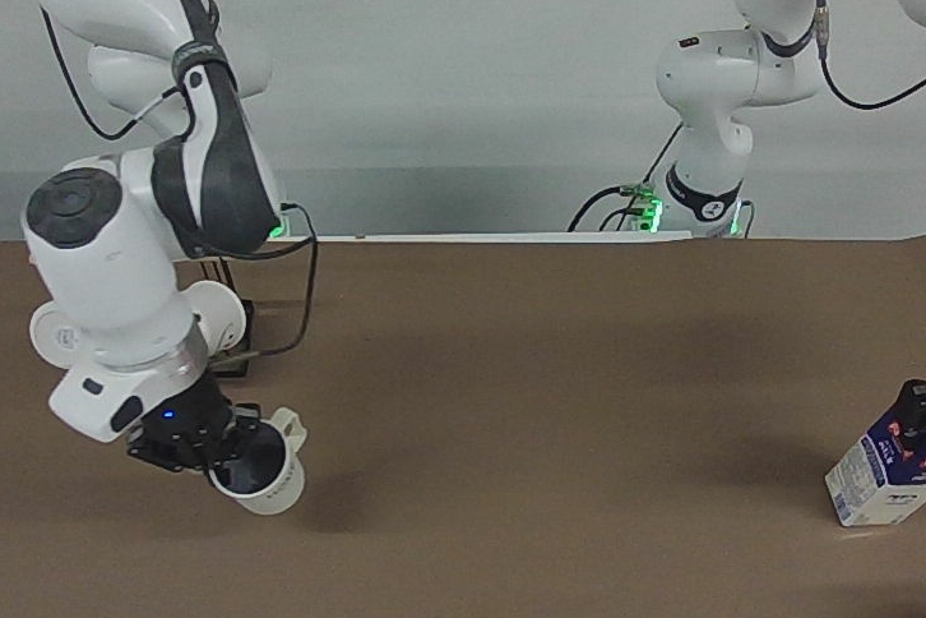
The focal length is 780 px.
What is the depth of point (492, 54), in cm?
166.2
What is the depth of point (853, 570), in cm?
92.9
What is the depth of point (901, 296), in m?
1.192
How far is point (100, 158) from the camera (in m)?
0.631
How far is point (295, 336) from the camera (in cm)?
112.7
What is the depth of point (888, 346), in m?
1.132
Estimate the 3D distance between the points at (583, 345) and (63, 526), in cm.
71.9
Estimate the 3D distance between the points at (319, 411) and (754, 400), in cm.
59.2
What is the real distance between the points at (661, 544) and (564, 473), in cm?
14.8
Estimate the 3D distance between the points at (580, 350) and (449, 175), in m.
0.954
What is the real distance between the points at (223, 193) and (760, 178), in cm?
168.7
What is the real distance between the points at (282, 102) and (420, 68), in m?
0.317
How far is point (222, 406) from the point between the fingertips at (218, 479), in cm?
12.3
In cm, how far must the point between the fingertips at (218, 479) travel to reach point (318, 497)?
17.3
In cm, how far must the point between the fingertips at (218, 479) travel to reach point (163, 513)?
18.6
